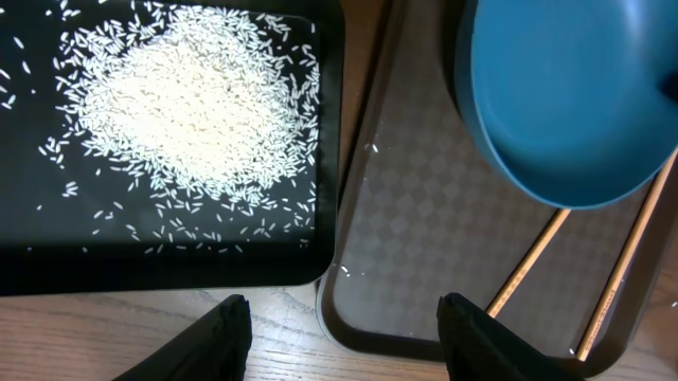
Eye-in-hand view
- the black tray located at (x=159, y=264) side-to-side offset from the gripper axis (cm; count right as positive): -12
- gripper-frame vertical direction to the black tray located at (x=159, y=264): down
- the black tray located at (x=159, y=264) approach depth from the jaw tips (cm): 12
